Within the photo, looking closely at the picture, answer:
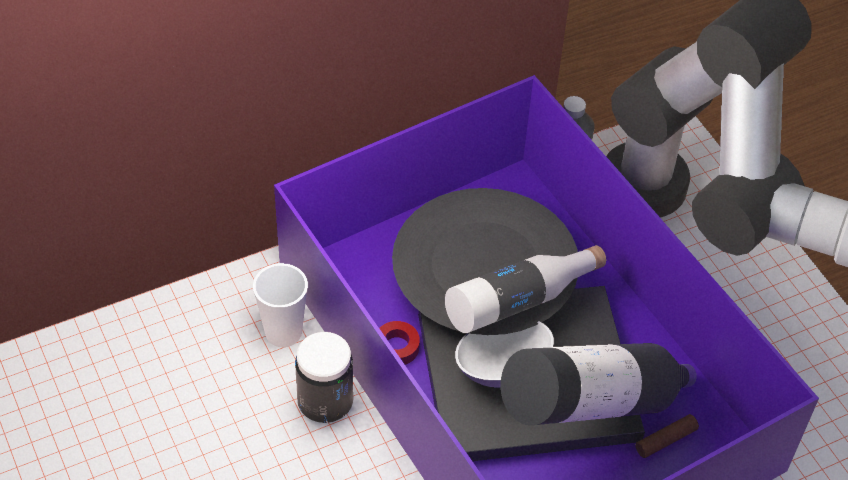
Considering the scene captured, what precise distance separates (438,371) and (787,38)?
597mm

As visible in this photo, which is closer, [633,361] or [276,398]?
[633,361]

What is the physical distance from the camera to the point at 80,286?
2.540m

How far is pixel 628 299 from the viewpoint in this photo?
2.062m

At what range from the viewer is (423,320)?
6.557ft

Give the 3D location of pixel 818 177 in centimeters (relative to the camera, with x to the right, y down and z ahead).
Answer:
(80.4, -12.7, 310.8)

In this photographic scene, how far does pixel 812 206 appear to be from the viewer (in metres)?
1.832

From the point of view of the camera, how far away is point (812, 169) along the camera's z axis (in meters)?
3.121

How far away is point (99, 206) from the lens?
2.416 m

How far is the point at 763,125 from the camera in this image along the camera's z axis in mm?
1837

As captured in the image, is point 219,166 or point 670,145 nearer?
point 670,145

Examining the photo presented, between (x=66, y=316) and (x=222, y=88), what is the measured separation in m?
0.524

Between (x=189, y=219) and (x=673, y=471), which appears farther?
(x=189, y=219)

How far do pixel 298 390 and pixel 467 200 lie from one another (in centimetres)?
37.0

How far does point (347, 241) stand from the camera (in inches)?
83.00

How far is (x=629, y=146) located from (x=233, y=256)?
85.1 centimetres

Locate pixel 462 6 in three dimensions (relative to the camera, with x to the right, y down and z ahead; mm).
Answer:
(62, -376, 2457)
